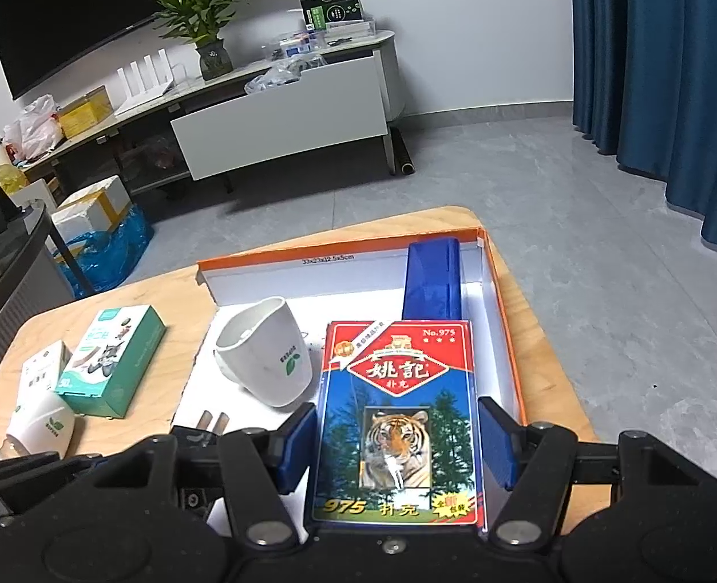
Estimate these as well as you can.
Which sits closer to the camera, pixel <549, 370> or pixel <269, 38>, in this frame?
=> pixel <549, 370>
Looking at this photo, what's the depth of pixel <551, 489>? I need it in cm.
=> 6.4 centimetres
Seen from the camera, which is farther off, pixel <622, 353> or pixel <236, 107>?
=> pixel <236, 107>
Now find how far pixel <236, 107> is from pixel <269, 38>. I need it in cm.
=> 48.4 centimetres
